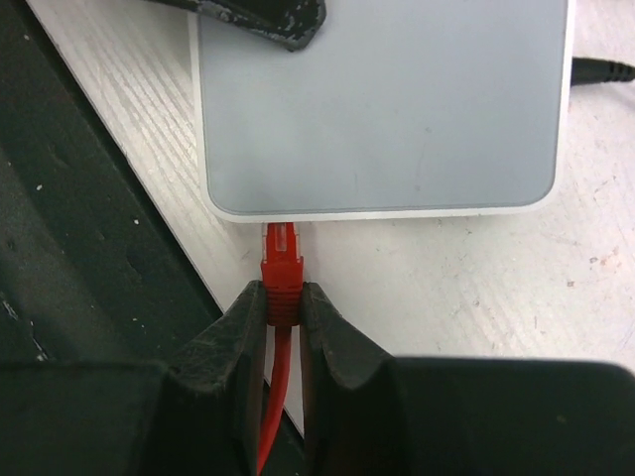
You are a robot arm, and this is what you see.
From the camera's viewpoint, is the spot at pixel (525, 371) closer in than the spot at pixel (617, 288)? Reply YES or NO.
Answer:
YES.
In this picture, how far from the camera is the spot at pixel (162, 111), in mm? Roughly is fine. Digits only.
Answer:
138
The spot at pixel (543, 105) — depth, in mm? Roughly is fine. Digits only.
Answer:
120
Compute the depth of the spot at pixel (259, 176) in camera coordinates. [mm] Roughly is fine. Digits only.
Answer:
125
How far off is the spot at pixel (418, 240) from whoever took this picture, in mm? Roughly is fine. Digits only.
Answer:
150
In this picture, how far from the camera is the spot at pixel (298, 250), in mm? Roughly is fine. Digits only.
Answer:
137
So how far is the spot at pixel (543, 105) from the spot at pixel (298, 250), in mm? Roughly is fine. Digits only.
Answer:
80
